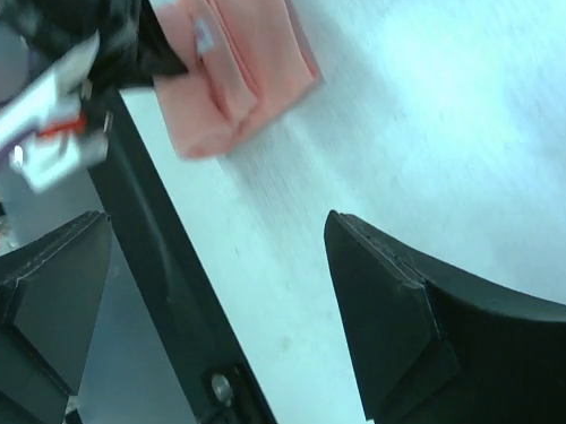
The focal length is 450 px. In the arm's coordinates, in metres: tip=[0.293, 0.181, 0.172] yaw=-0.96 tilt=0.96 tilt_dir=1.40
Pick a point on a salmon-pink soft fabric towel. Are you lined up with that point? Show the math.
Salmon-pink soft fabric towel: pixel (232, 27)
Where the gripper would land if lowered vertically: (415, 141)
Gap right in the image ≈ -0.149 m
Gap up in the image ≈ 0.069 m
Image right, in the arm's axes = (cos(yaw), sin(yaw)) = (cos(-0.96), sin(-0.96)) = (0.574, -0.819)
Image up, in the arm's axes = (-sin(yaw), cos(yaw)) = (0.819, 0.574)
Move = gap right × image right + gap up × image up = -0.149 × (0.574, -0.819) + 0.069 × (0.819, 0.574) = (-0.029, 0.162) m
New position = tip + move = (0.293, 0.181) + (-0.029, 0.162) = (0.264, 0.343) m
Distance to move = √((-0.029)² + 0.162²) = 0.165 m
Lined up (within 0.02 m)? 0.165 ≥ 0.02, so no
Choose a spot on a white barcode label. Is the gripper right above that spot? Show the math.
White barcode label: pixel (204, 39)
Where the gripper would land if lowered vertically: (415, 141)
Gap right in the image ≈ -0.168 m
Gap up in the image ≈ 0.060 m
Image right, in the arm's axes = (cos(yaw), sin(yaw)) = (cos(-0.96), sin(-0.96)) = (0.574, -0.819)
Image up, in the arm's axes = (-sin(yaw), cos(yaw)) = (0.819, 0.574)
Move = gap right × image right + gap up × image up = -0.168 × (0.574, -0.819) + 0.060 × (0.819, 0.574) = (-0.047, 0.172) m
New position = tip + move = (0.293, 0.181) + (-0.047, 0.172) = (0.246, 0.353) m
Distance to move = √((-0.047)² + 0.172²) = 0.178 m
Lined up (within 0.02 m)? 0.178 ≥ 0.02, so no
